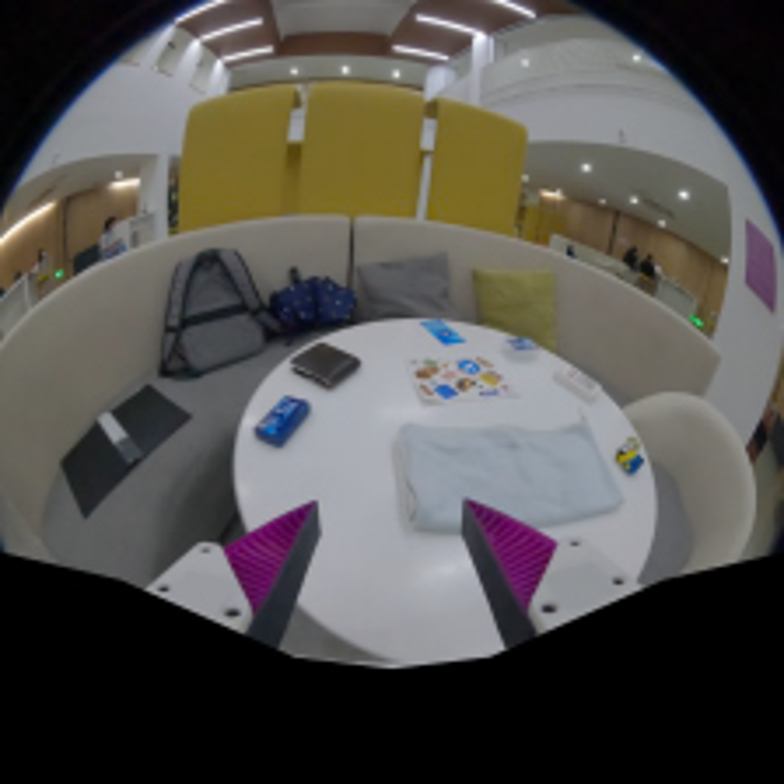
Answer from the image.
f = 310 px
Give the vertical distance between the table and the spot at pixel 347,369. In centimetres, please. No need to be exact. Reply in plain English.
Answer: Its height is 2cm.
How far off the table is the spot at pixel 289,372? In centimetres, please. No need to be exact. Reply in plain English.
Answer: Its height is 0cm.
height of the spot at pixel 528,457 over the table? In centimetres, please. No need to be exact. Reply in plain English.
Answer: It's 2cm up.
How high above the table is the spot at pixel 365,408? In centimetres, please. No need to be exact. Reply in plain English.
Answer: Its height is 0cm.
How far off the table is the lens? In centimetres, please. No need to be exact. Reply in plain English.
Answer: It's 35cm up.
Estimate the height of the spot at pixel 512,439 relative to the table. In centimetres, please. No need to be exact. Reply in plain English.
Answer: Its height is 2cm.
